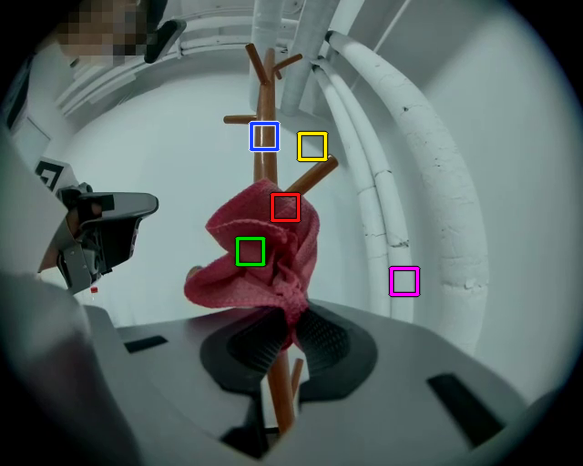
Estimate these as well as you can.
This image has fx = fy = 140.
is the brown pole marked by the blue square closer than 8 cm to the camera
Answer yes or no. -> no
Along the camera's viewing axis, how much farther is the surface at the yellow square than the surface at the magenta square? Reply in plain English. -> Roughly 46.7 cm.
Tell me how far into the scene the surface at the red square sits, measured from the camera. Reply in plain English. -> Roughly 10.1 cm from the viewpoint.
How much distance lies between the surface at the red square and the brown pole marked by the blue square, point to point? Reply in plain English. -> ~12.8 cm
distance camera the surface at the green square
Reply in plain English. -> Its depth is about 9.7 cm.
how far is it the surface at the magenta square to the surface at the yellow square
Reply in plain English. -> 74.9 cm
